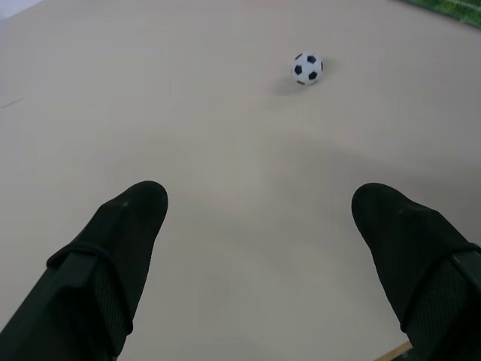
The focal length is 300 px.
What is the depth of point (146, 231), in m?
0.086
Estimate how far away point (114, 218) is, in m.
0.072
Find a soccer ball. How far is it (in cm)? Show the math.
Position in the image: (307, 68)
Edge pixels: (291, 68), (322, 68)
Span in pixels = 322 - 291 = 31 px
Real span ≈ 2.5 cm
Distance from the camera = focal length * real span / span in pixels = 300 * 2.5 / 31 = 24.2 cm
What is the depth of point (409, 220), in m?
0.074
